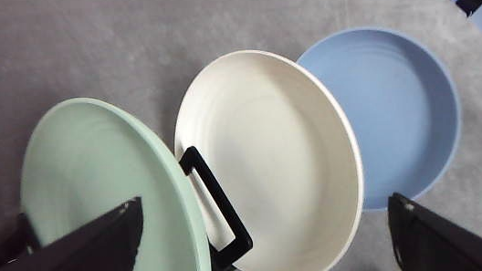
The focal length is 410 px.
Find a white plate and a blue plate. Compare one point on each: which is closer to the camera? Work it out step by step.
White plate: pixel (273, 134), depth ≈ 36.4 cm
Blue plate: pixel (394, 92), depth ≈ 45.0 cm
Depths: 36.4 < 45.0
Closer to the camera: white plate
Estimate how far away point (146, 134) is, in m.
0.242
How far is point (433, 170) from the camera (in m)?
0.418
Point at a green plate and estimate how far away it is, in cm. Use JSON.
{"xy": [92, 157], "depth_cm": 29.9}
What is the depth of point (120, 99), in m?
0.467
